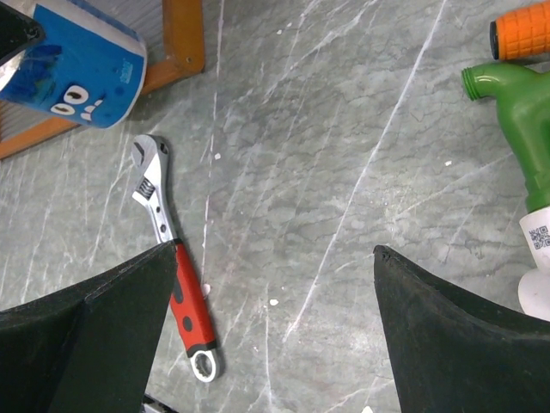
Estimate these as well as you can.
**Question:** camera to the red-handled adjustable wrench at pixel [192, 300] distance pls
Answer in mm.
**Answer:** 346

**Question:** distance from camera to the blue-wrapped roll at pixel [82, 64] (mm)?
**Answer:** 332

**Question:** What's the range from the camera to the point at [207, 159] (mm)?
**Answer:** 360

**Question:** Does the point at [415, 312] appear closer to the camera than the point at [241, 41] in this picture?
**Answer:** Yes.

**Question:** Tell me the distance between the camera and the point at [195, 172]. Answer in mm.
**Answer:** 369

**Question:** How far is the point at [139, 302] from me, looking through this camera (mm)?
**Answer:** 116

**Question:** Camera distance of the point at [197, 188] (mm)?
**Answer:** 367

**Question:** What's the range from the camera to the point at [187, 171] (mm)?
**Answer:** 375

